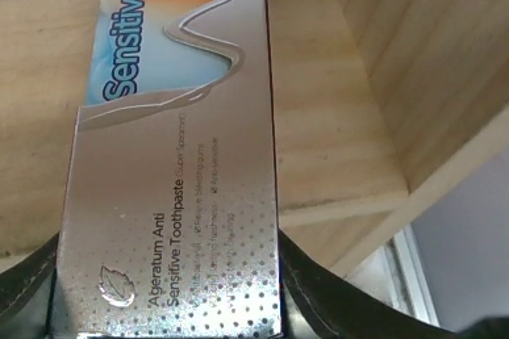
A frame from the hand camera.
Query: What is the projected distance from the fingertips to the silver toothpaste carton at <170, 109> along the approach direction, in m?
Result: 0.007 metres
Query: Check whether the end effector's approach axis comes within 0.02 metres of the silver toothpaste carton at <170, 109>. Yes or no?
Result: no
